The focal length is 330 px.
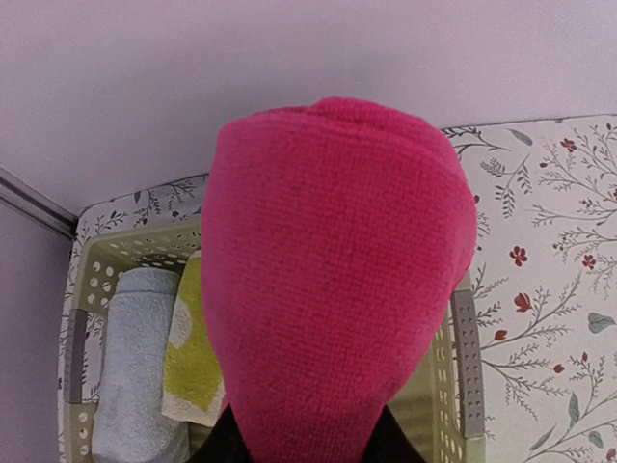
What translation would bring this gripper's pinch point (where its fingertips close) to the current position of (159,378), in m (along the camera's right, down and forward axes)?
(-0.110, 0.062, 0.119)

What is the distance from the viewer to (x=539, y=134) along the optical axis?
0.271 metres

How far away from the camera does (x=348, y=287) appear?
0.056 meters

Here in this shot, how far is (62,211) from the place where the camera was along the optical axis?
38.5 centimetres

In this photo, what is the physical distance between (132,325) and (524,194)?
0.351 metres

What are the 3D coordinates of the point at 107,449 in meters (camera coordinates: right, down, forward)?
(-0.156, 0.175, 0.186)

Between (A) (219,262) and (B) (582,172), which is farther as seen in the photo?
(B) (582,172)

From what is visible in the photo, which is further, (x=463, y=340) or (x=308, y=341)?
(x=463, y=340)

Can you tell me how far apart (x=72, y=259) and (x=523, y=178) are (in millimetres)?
525

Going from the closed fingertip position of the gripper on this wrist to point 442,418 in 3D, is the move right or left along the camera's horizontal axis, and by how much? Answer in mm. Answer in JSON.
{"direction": "right", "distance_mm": 92}

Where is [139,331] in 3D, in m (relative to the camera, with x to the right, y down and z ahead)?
(-0.128, 0.080, 0.222)

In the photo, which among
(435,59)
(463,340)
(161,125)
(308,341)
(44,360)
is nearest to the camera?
(308,341)

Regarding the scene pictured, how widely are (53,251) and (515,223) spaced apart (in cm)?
56.7

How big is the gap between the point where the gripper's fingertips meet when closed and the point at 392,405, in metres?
0.158

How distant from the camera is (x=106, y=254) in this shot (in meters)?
0.262

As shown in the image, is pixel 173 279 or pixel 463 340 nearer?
pixel 463 340

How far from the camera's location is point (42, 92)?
0.690 ft

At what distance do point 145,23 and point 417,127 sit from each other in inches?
8.49

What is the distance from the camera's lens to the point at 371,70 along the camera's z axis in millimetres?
239

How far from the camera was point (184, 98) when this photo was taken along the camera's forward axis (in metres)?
0.251

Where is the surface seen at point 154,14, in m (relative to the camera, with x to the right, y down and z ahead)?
(-0.103, -0.145, 0.177)

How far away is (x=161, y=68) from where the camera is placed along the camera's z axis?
0.719 ft

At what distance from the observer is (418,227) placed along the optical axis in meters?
0.058

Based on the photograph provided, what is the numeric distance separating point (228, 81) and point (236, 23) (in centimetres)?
5.4

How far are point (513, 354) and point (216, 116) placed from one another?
1.043 ft

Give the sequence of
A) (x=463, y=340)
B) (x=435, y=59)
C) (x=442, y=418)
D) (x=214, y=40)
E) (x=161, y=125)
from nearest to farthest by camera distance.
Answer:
1. (x=463, y=340)
2. (x=442, y=418)
3. (x=214, y=40)
4. (x=435, y=59)
5. (x=161, y=125)

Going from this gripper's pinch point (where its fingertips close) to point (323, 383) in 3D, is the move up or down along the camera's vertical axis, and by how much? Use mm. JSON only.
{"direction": "up", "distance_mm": 23}
